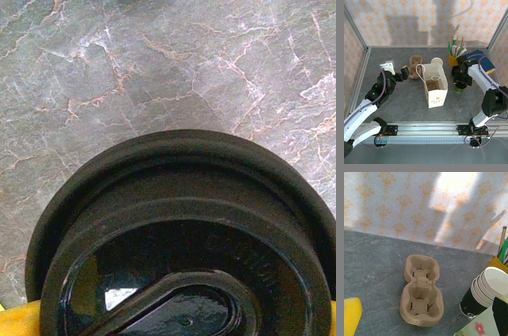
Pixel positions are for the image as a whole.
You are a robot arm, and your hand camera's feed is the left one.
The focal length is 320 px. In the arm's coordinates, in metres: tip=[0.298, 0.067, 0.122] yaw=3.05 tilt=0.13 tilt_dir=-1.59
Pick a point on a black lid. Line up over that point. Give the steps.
Black lid: pixel (182, 288)
Where the gripper would land: (186, 316)
Gap right in the image ≈ -0.001 m
Gap up in the image ≈ 0.013 m
Image right, in the arm's axes = (cos(yaw), sin(yaw)) = (cos(3.05), sin(3.05)) = (-0.996, 0.091)
Image up, in the arm's axes = (-sin(yaw), cos(yaw)) = (-0.091, -0.996)
Move = gap right × image right + gap up × image up = -0.001 × (-0.996, 0.091) + 0.013 × (-0.091, -0.996) = (0.000, -0.013) m
New position = tip + move = (0.298, 0.067) + (0.000, -0.013) = (0.298, 0.054) m
Distance to move = √(0.000² + (-0.013)²) = 0.013 m
Lined up already (within 0.02 m)? 0.013 < 0.02, so yes
